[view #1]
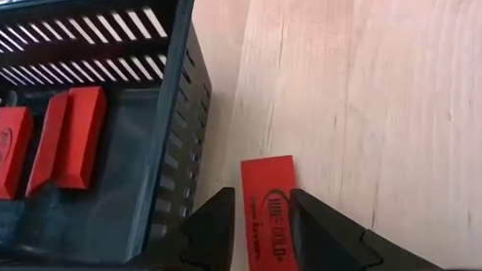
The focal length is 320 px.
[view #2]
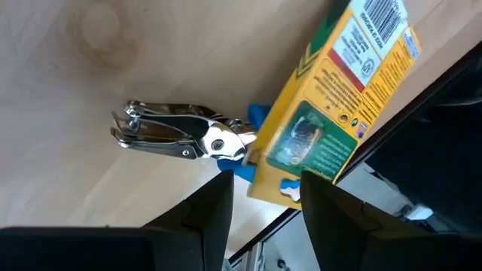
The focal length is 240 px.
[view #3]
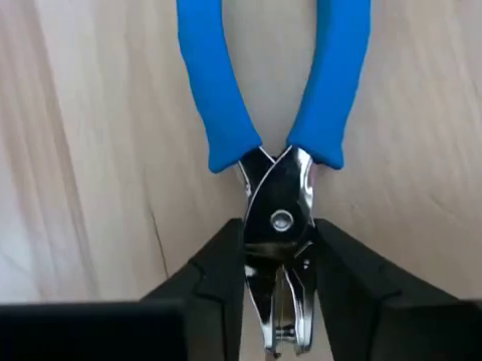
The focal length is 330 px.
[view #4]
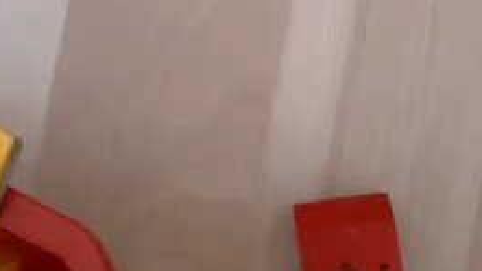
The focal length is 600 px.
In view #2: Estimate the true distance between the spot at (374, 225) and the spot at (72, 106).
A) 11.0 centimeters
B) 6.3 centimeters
A)
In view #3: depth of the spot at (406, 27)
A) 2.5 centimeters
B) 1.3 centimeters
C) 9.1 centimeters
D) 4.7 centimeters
C)
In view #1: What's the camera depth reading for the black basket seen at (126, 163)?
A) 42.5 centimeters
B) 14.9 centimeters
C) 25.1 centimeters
B)
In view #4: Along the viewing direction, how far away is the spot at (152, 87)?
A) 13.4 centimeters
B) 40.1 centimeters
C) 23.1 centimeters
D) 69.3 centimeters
A)
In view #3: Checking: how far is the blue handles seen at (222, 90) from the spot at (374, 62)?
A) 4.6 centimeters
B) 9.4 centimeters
A)
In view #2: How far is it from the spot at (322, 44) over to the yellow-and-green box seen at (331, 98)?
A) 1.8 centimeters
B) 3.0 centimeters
B)
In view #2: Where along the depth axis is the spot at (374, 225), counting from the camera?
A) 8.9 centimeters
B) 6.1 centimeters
B)
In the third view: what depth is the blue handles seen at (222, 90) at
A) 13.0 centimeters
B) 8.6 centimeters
B)
